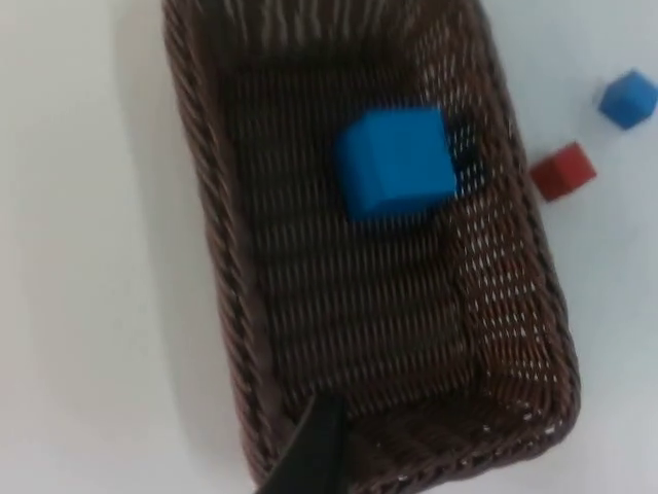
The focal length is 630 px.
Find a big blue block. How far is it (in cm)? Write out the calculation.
Position in the image: (396, 170)
Edges: (338, 174), (447, 149)
Size in pixels = √((447 - 338)² + (174 - 149)²) = 112 px
Physical size ≈ 6.8 cm
Depth = focal length · physical size / size in pixels = 630 · 6.8 / 112 = 38.2 cm
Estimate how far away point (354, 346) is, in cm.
38.6
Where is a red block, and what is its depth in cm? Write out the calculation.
Position in the image: (568, 170)
Edges: (552, 155), (573, 190)
Size in pixels = √((573 - 552)² + (190 - 155)²) = 41 px
Physical size ≈ 2.8 cm
Depth = focal length · physical size / size in pixels = 630 · 2.8 / 41 = 43.0 cm
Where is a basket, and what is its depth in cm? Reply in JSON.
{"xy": [426, 318], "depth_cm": 40.3}
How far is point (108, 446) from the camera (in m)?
0.345
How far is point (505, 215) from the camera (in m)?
0.377
